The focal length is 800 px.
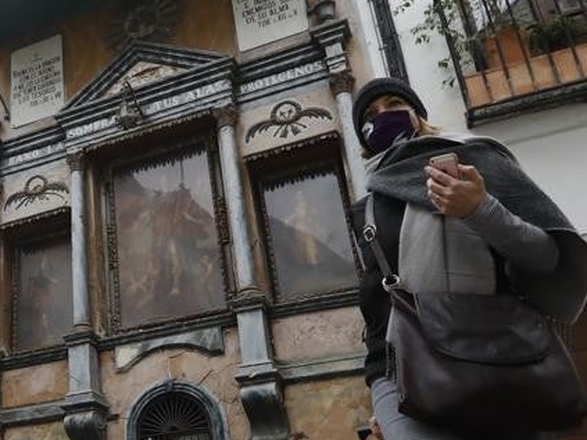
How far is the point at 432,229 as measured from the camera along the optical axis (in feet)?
6.92

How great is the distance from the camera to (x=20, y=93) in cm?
773

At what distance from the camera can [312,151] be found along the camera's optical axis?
6.71 metres

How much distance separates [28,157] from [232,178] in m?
2.20

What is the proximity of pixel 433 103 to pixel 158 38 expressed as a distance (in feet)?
8.95

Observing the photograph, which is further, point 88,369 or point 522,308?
point 88,369

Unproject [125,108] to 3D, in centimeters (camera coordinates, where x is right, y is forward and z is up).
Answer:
(-153, 713, 102)

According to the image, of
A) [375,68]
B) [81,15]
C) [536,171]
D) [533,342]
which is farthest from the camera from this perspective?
[81,15]

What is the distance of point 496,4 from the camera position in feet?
19.9

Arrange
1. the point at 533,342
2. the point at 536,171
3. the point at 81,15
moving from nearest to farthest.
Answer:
1. the point at 533,342
2. the point at 536,171
3. the point at 81,15

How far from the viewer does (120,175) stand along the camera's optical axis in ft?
23.6

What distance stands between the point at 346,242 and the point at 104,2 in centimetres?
350

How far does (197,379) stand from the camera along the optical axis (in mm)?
6086

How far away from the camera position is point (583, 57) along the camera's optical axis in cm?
569

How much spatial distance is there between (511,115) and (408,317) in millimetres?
3846

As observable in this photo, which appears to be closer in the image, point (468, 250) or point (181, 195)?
point (468, 250)

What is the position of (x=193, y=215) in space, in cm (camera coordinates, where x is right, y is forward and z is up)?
(-87, 682, 4)

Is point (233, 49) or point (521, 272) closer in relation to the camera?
point (521, 272)

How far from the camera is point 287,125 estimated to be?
6.73m

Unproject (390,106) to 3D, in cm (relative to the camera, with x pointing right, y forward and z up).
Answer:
(28, 266, 36)

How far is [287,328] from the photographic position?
6120 millimetres

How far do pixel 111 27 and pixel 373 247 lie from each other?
599 cm

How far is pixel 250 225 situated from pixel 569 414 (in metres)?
4.62
